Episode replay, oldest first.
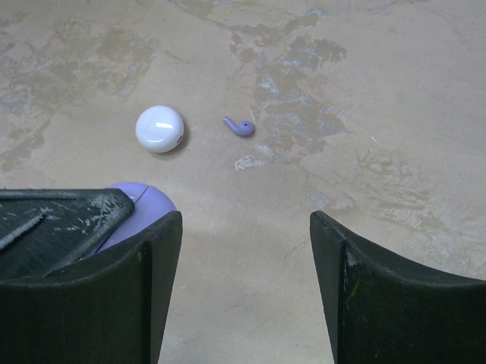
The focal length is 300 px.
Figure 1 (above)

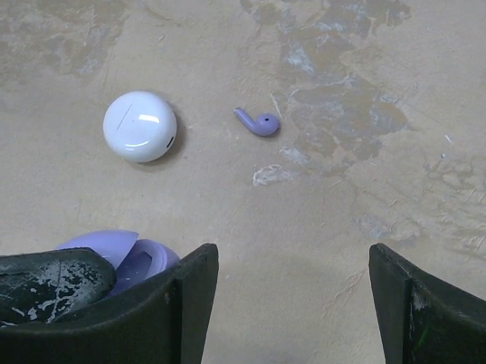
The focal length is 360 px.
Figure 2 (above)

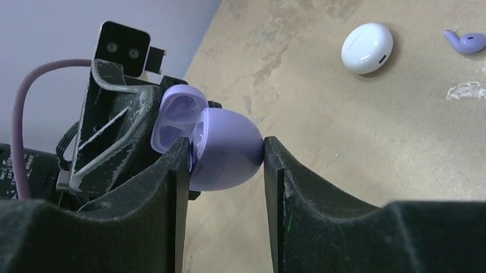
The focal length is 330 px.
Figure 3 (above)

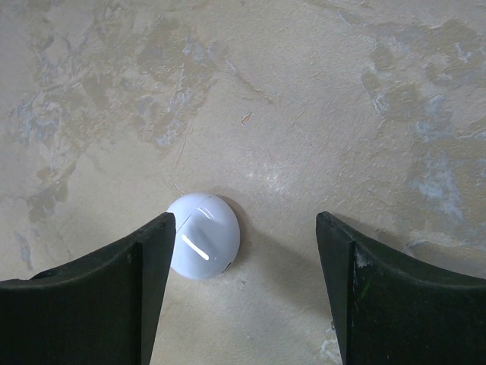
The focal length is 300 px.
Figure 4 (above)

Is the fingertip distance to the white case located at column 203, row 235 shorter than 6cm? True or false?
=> true
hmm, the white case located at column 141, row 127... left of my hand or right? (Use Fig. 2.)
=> Left, I think.
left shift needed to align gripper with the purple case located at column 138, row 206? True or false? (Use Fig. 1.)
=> true
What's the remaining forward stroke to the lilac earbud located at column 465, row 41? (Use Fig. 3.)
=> 10.3cm in the pointing direction.
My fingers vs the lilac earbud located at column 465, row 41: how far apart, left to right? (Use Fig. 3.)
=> It's 17.3cm to the right.
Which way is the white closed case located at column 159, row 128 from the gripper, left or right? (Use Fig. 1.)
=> Pretty sure it's left.
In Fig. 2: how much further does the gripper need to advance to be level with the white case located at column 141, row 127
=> About 11.3cm, forward only.
